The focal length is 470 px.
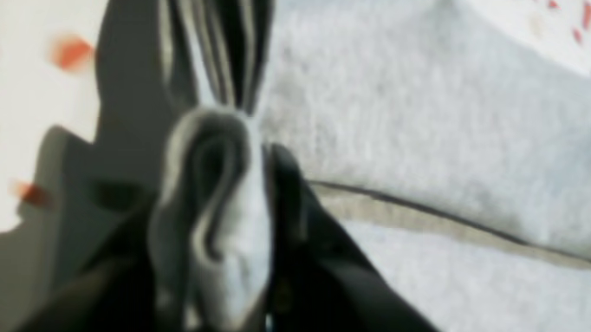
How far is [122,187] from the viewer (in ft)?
0.373

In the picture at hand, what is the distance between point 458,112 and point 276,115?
64 mm

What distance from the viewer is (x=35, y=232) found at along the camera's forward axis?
100 mm

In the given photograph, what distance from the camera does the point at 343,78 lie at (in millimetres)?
137

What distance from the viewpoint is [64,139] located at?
109 millimetres

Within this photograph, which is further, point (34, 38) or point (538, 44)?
point (538, 44)

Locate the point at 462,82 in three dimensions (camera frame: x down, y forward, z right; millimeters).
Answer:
(-26, 160, 52)

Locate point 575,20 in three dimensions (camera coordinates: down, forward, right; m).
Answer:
(-0.070, 0.257, 0.136)

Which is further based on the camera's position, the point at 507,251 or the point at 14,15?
the point at 507,251

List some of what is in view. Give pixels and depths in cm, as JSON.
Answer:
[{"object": "grey cloth", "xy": [454, 156], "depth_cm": 15.5}]

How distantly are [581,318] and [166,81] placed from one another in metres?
0.186

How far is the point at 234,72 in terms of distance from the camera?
0.389 ft

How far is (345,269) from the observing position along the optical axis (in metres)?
0.085

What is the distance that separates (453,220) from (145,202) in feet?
0.348

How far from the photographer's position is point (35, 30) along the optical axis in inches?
4.45

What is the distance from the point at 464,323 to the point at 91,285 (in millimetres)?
135

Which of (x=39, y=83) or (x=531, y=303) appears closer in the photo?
(x=39, y=83)

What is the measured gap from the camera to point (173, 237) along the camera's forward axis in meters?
0.087
